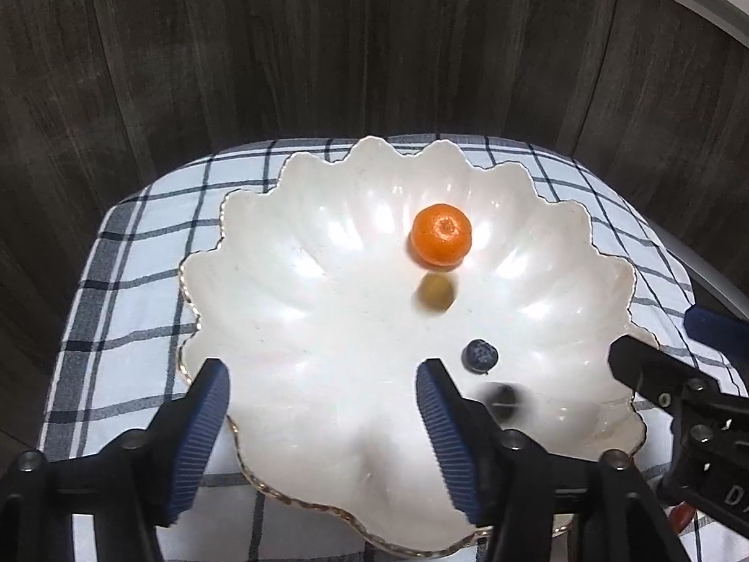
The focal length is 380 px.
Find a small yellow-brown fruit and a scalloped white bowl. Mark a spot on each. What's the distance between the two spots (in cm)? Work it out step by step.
Small yellow-brown fruit: at (434, 293), depth ~ 26.6 cm
Scalloped white bowl: at (302, 293), depth ~ 26.4 cm
Offset in the image plane ~ 9.5 cm
Depth offset = 26.6 - 26.4 = 0.2 cm
Straight-line distance = sqrt(offset in the image plane**2 + depth offset**2) = sqrt(9.5**2 + 0.2**2) = 9.5 cm
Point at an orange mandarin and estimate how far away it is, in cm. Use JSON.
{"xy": [441, 236], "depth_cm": 26.2}
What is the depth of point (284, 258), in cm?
26.6
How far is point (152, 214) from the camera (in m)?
0.333
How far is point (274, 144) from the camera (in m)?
0.412
